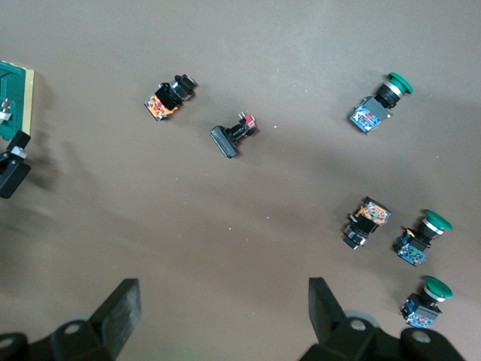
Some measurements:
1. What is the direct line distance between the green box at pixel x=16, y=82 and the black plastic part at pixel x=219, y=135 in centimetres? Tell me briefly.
Around 34.1 cm, point to point.
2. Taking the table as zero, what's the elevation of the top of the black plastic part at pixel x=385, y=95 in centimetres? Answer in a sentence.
It reaches 2.5 cm.
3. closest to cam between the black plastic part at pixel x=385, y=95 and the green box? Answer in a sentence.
The black plastic part is nearer.
